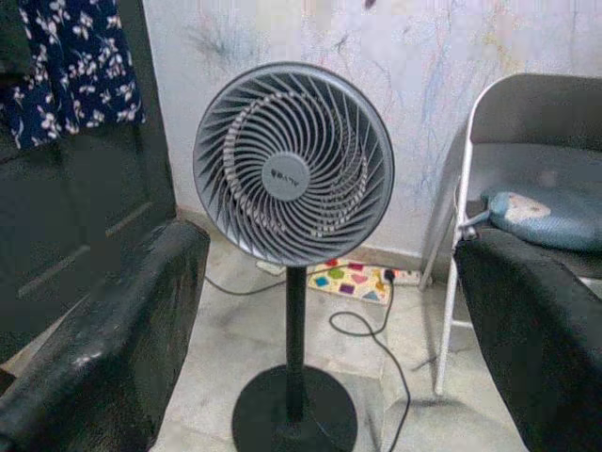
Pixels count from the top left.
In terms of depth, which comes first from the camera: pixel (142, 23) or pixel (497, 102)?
pixel (497, 102)
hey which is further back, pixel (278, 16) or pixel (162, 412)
pixel (278, 16)
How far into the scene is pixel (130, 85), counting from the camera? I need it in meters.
1.093 meters
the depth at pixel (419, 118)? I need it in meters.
1.109 meters
